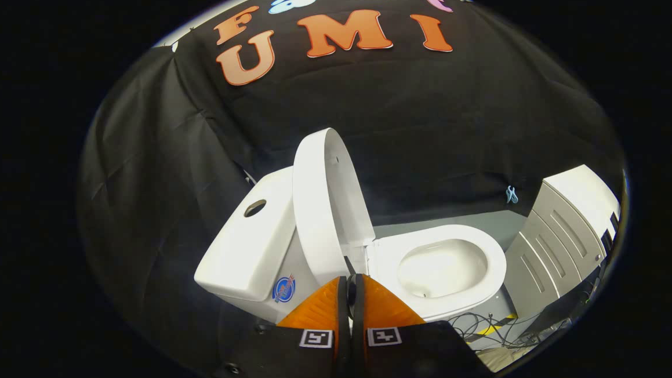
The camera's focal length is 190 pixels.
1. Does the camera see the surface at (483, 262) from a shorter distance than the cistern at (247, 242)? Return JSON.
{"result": false}
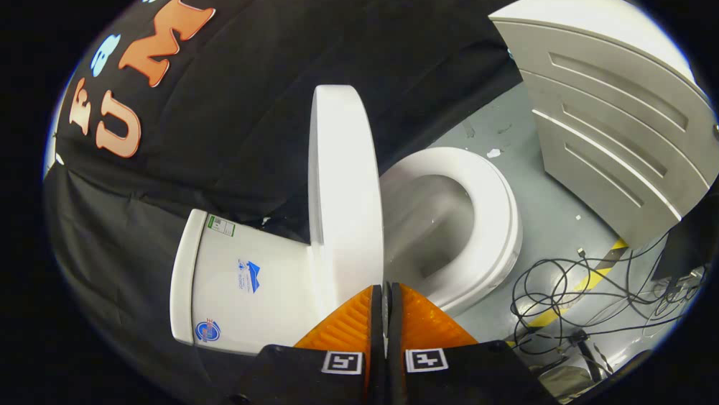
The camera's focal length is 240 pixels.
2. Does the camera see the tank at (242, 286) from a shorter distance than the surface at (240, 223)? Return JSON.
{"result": true}
